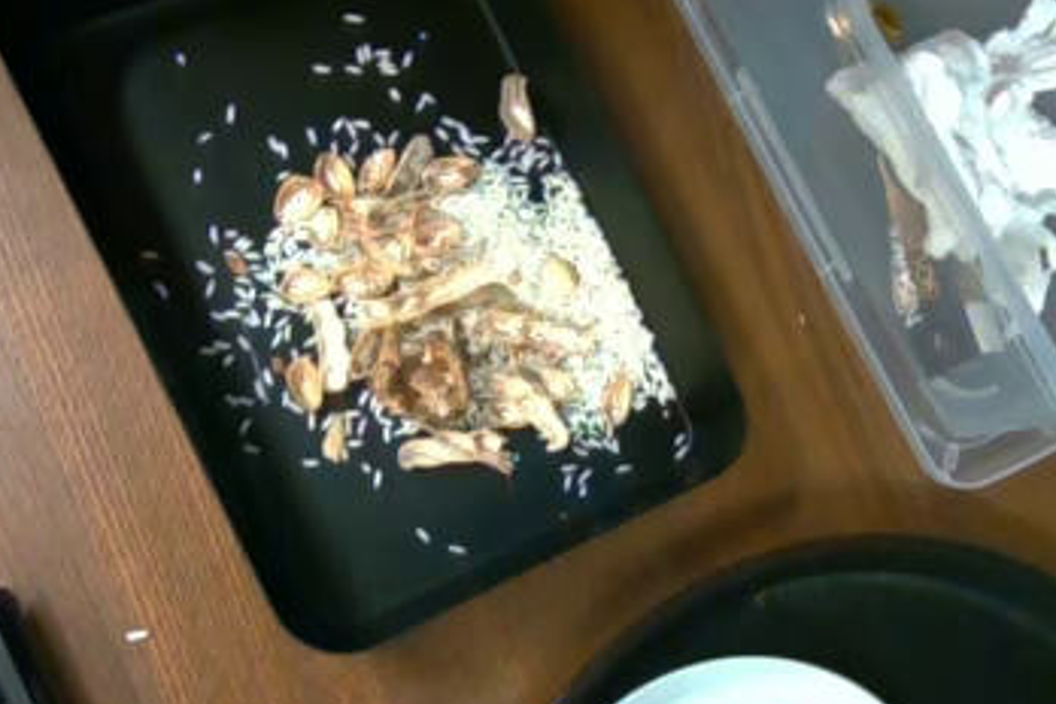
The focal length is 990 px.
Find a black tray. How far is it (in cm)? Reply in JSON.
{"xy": [92, 7], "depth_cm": 36.3}
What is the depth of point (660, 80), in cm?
42.7
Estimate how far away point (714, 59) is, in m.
0.432
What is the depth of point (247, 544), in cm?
35.2
